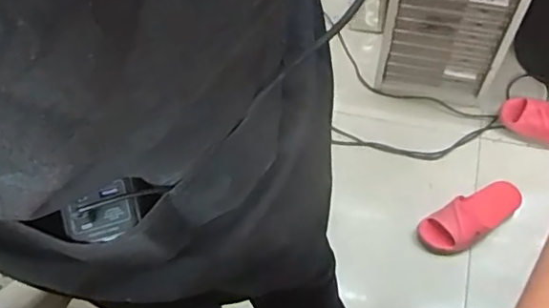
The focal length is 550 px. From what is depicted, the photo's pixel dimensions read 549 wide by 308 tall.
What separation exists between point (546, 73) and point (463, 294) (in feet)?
2.06

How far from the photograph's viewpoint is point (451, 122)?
1430 mm

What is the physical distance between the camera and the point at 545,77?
1.45 metres

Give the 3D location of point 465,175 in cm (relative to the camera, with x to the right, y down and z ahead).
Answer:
(47.1, 5.5, 138.3)

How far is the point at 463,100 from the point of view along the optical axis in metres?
1.45

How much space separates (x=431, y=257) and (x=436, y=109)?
399 mm

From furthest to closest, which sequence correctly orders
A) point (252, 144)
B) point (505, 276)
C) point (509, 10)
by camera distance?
point (505, 276) → point (509, 10) → point (252, 144)

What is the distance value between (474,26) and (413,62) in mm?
177

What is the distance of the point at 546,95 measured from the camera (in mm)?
1457

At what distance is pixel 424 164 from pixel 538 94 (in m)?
0.38

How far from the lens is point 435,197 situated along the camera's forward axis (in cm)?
134.7

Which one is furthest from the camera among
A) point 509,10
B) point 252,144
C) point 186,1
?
point 509,10

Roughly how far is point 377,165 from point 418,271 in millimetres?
274

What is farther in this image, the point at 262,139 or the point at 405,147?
the point at 405,147

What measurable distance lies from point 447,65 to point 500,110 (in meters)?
0.19

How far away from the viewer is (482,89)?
56.15 inches

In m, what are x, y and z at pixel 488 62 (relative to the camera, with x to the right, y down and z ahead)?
(0.499, -0.214, 1.315)

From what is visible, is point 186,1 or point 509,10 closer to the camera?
point 186,1

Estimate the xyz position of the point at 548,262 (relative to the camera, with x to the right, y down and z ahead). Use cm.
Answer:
(10.1, 4.0, 20.7)

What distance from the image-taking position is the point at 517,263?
1326 millimetres

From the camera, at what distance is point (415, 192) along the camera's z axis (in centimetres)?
134.8

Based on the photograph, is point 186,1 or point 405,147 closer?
point 186,1

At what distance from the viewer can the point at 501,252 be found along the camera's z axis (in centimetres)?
135.5
